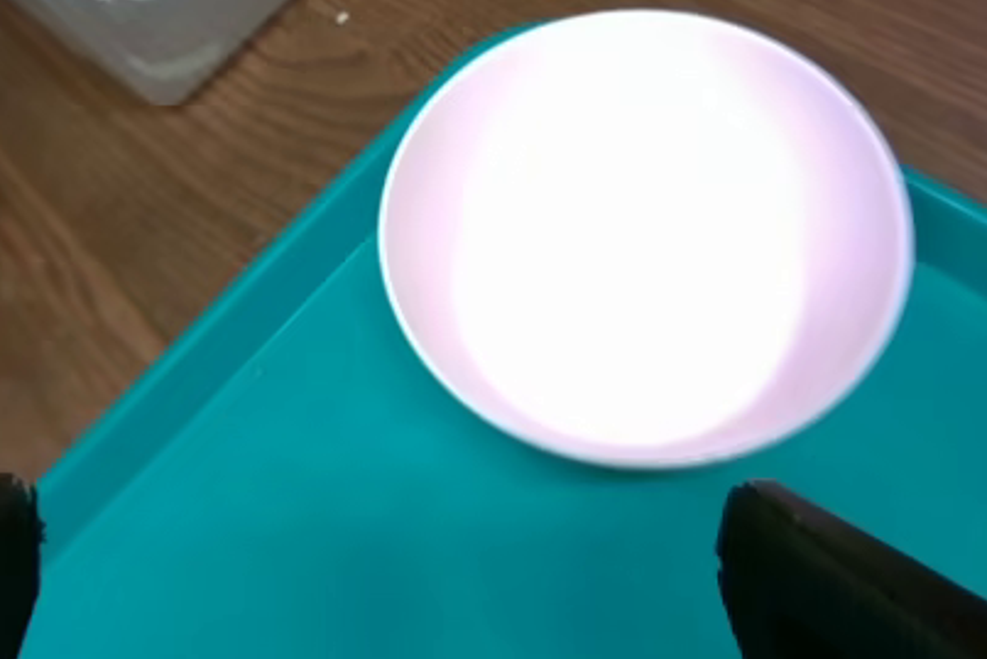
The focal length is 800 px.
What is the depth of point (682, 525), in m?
0.199
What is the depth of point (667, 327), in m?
0.208
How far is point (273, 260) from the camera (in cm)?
24.5
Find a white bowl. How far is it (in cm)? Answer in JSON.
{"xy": [642, 233], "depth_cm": 22.0}
